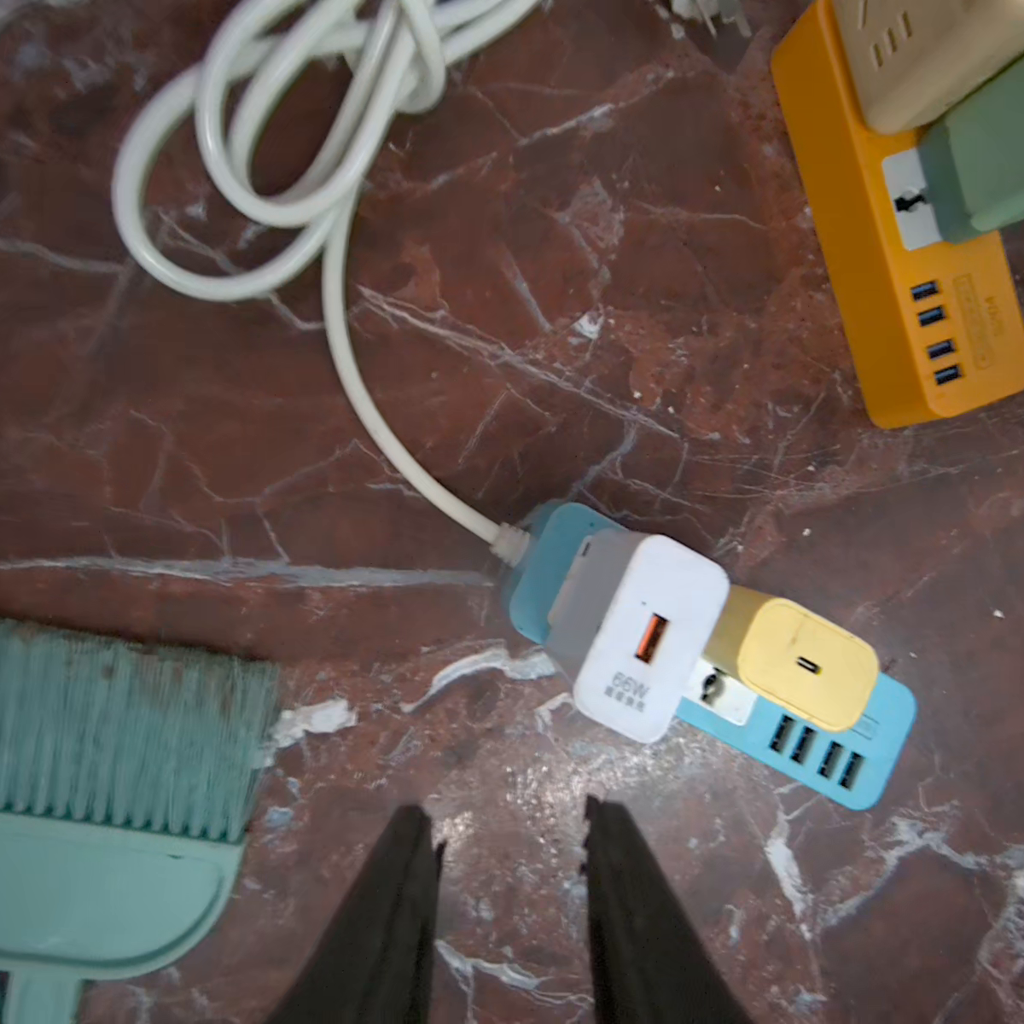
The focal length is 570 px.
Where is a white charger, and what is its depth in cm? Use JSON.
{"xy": [641, 599], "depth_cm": 15.5}
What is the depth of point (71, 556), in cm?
21.3
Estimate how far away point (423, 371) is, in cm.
22.7
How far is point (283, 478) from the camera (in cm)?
22.2
